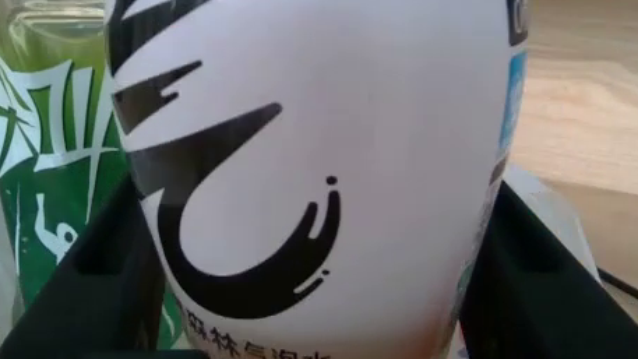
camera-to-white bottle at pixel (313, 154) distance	6.3 cm.
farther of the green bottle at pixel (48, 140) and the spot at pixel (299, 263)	The green bottle at pixel (48, 140).
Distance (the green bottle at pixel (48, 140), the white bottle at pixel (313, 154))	9.8 cm.
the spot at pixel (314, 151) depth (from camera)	6.3 cm.
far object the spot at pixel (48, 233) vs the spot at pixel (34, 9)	The spot at pixel (48, 233).
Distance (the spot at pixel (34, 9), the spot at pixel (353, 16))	9.2 cm.
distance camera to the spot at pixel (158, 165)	6.8 cm.
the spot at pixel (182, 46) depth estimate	5.8 cm.
